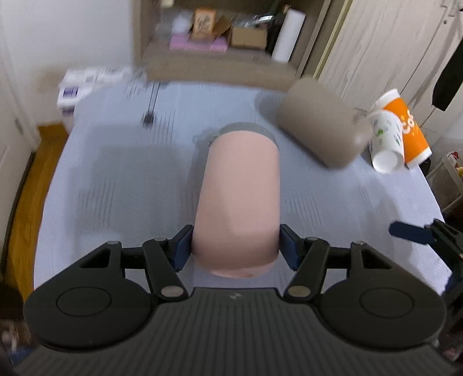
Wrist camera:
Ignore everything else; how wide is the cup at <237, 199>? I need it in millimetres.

54 mm

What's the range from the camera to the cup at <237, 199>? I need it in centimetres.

12.9 cm

